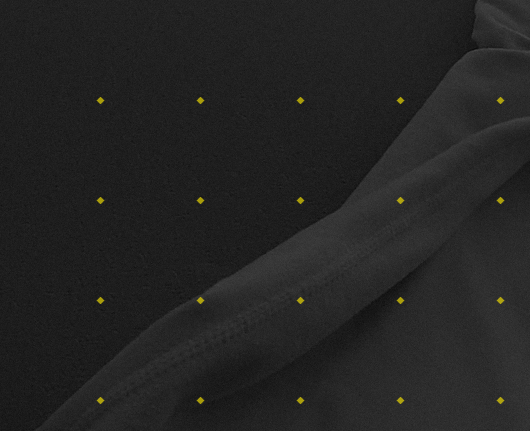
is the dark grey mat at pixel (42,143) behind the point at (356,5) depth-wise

No

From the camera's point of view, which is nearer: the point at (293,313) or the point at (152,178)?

The point at (293,313)

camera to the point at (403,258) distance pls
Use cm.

16.8 cm

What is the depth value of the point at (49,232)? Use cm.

18.1 cm

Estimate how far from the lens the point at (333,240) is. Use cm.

15.8 cm

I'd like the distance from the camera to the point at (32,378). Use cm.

15.2 cm

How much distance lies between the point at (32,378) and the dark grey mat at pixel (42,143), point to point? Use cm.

10.0 cm

